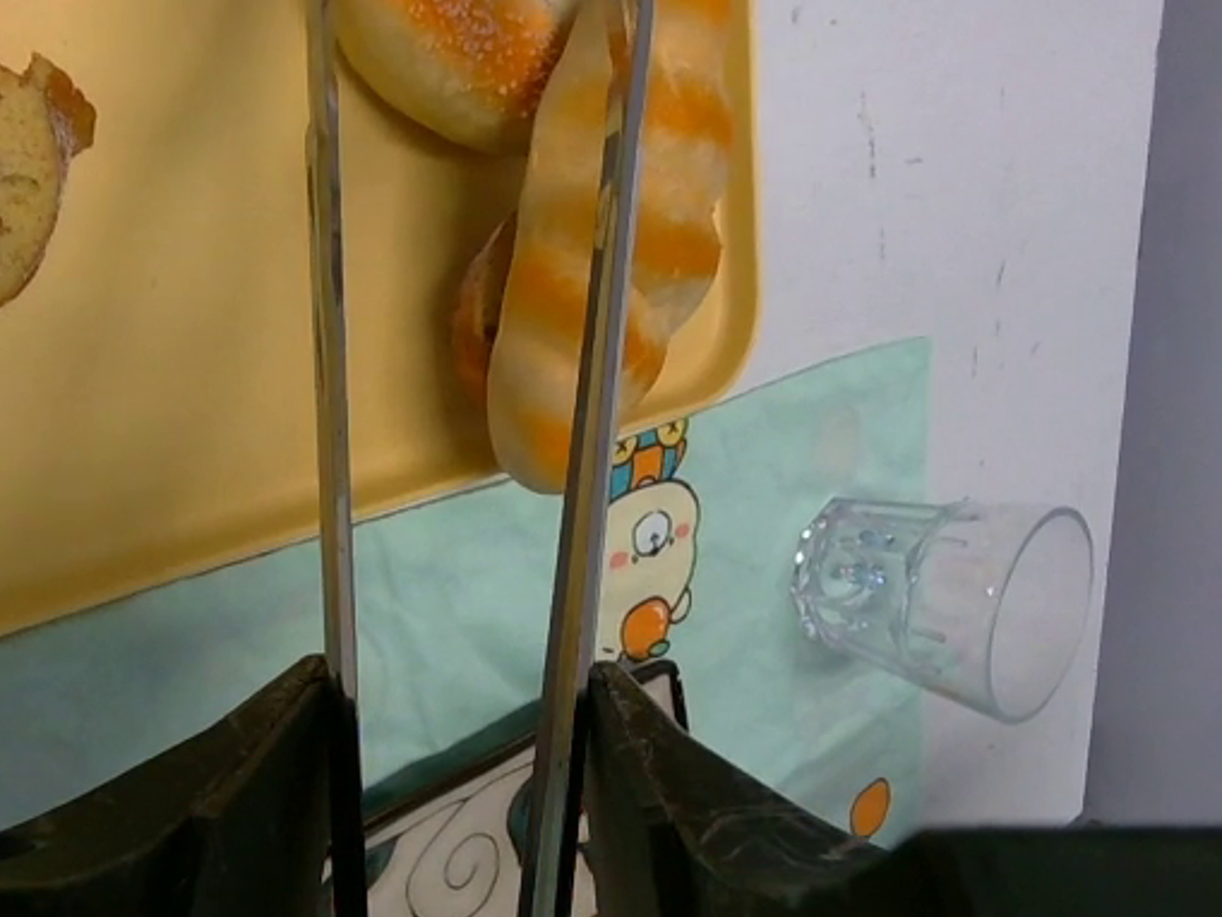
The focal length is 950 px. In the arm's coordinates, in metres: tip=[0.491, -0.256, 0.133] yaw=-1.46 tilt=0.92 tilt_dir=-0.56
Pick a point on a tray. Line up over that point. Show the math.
Tray: at (176, 471)
Going straight down, the gripper lands at: (197, 571)
Gap right in the picture ≈ -0.002 m
Gap up in the picture ≈ 0.024 m
Picture right, in the arm's axes = (cos(yaw), sin(yaw)) = (cos(-1.46), sin(-1.46)) = (0.111, -0.994)
Picture up, in the arm's axes = (-sin(yaw), cos(yaw)) = (0.994, 0.111)
Move = gap right * picture right + gap up * picture up = -0.002 * (0.111, -0.994) + 0.024 * (0.994, 0.111) = (0.024, 0.005) m
Target = tip + move = (0.491, -0.256) + (0.024, 0.005) = (0.515, -0.251) m
Length of the move = sqrt(0.024^2 + 0.005^2) = 0.025 m
Already lined up (within 0.02 m)? 0.025 >= 0.02, so no
